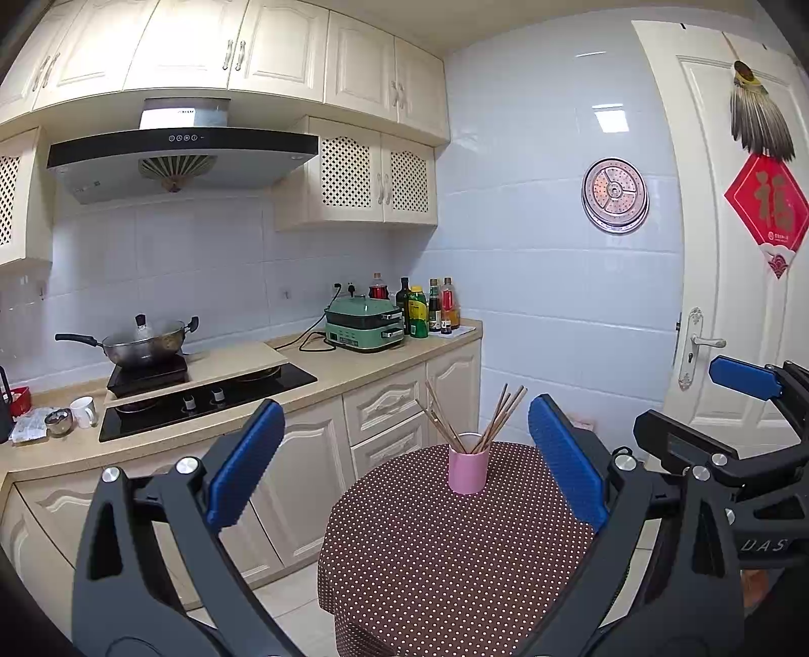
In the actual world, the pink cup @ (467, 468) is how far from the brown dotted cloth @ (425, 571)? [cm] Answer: 22.3 centimeters.
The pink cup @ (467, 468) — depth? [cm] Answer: 54.4 centimeters.
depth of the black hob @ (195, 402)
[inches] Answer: 29.9 inches.
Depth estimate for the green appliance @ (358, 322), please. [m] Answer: 1.243 meters.
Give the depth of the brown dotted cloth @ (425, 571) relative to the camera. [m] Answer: 0.372 meters.
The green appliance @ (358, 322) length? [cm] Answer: 35.2 centimeters.
